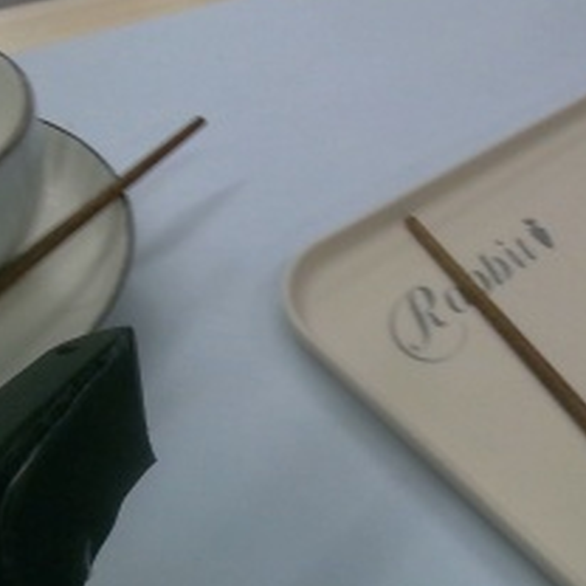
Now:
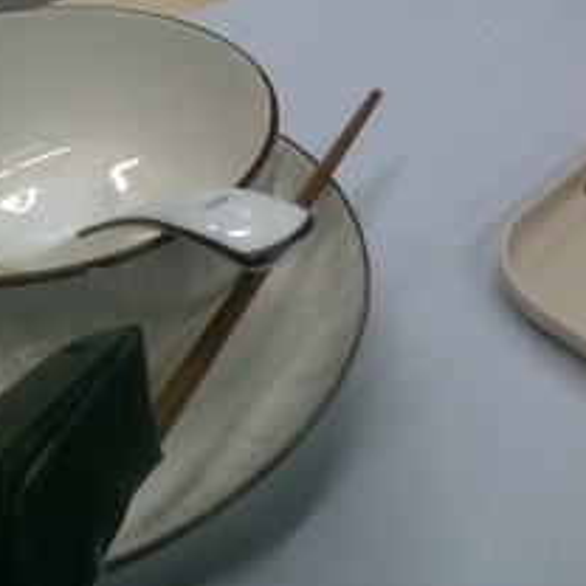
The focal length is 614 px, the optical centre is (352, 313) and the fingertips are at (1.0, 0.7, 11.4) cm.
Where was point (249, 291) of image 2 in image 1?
out of view
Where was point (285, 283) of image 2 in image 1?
[73, 288]
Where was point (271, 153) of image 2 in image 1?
[20, 158]
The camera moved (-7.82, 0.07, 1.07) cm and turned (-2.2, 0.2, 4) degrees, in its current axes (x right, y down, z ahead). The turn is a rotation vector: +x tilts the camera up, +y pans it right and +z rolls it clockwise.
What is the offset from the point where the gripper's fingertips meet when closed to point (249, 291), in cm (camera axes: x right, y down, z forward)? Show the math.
Match in image 1: out of view, so can't triangulate
Depth by eye ≈ 16.5 cm
Right of the camera = (x - centre x) × depth / focal length = (249 - 352) × 16.5 / 614 = -2.8 cm
Down from the camera = (y - centre y) × depth / focal length = (291 - 313) × 16.5 / 614 = -0.6 cm
From the fingertips = (right, down, depth) - fingertips = (-2.8, -0.6, 16.5) - (1.0, 0.7, 11.4) = (-3.8, -1.3, 5.1) cm
Between the fingers? no
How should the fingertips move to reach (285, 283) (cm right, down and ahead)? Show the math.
Match in image 1: (73, 288)
Lens distortion: small
Without the rotation = (73, 288) rotated by (2.2, -0.2, -4) degrees = (68, 284)
Shift in x = 68 - 285 = -217 px
Pixels from centre = 68 - 352 = -284 px
Depth = (focal length × move right - pixels from centre × move ahead) / shift = (614 × (-7.82) - (-284) × 1.07) / (-217) = (-4801.48 - (-303.88)) / (-217) = -4497.6 / (-217) = 20.7 cm
Right of the camera = (x - centre x) × depth / focal length = (285 - 352) × 20.7 / 614 = -2.3 cm
Down from the camera = (y - centre y) × depth / focal length = (283 - 313) × 20.7 / 614 = -1.0 cm
From the fingertips = (right, down, depth) - fingertips = (-2.3, -1.0, 20.7) - (1.0, 0.7, 11.4) = (-3.3, -1.7, 9.3) cm
Between the fingers? no
